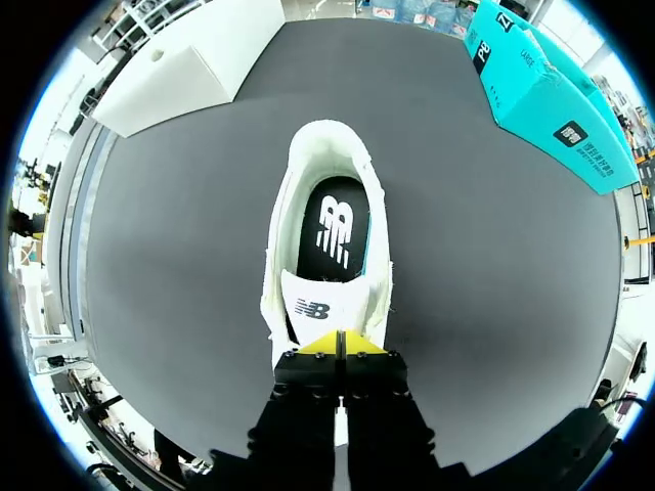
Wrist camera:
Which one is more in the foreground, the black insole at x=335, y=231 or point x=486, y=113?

the black insole at x=335, y=231

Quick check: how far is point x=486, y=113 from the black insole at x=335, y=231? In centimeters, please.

30.7 centimeters

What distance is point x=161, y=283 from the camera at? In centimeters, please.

23.0 centimeters

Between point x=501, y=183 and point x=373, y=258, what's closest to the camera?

point x=373, y=258

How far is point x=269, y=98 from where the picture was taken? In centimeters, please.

24.1 centimeters

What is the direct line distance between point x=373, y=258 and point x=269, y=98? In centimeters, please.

28.0 centimeters

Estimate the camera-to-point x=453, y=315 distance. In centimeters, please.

21.0 centimeters

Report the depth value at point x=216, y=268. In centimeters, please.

22.6 centimeters

